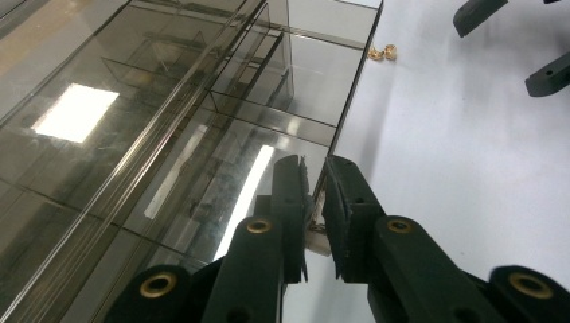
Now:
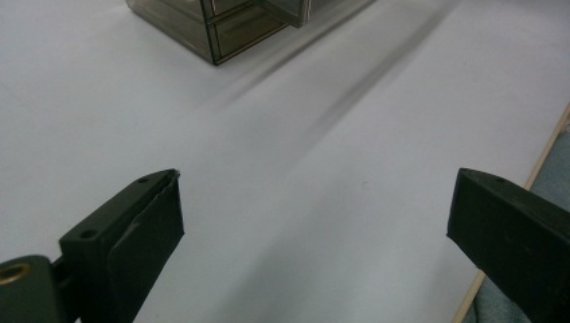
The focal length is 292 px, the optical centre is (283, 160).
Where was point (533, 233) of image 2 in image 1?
on the gripper
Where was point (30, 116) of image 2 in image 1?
out of view
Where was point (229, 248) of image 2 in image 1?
out of view
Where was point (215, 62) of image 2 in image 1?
out of view
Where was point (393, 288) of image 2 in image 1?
out of view
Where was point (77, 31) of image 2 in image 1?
out of view
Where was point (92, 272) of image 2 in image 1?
on the gripper
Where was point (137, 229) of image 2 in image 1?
on the gripper
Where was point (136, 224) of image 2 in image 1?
on the gripper
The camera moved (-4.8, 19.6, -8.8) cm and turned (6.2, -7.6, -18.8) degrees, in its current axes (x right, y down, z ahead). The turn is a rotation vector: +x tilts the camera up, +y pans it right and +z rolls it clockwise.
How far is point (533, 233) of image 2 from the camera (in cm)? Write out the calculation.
Same point in image 1: it moves with the camera, so can't triangulate
Depth ≈ 6.6 cm
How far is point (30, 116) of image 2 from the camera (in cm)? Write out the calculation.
Same point in image 1: out of view, so can't triangulate
Depth ≈ 20.2 cm
